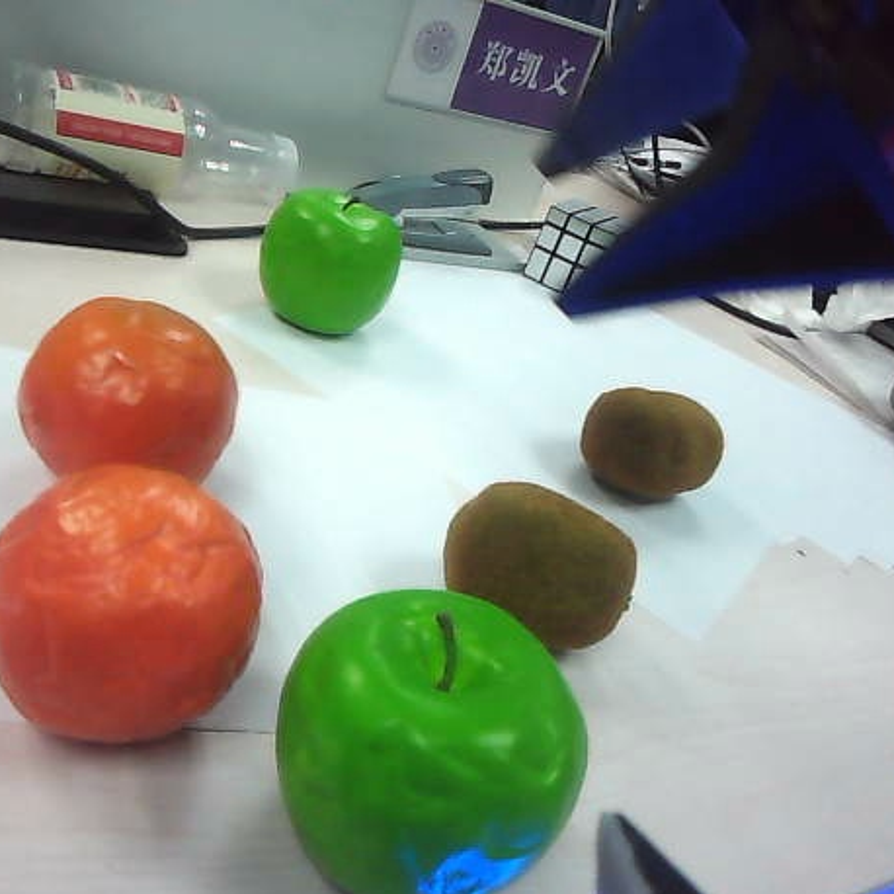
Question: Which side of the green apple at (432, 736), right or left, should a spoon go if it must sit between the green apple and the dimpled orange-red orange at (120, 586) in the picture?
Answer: Left

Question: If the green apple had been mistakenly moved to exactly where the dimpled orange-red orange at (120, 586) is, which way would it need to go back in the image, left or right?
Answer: Right

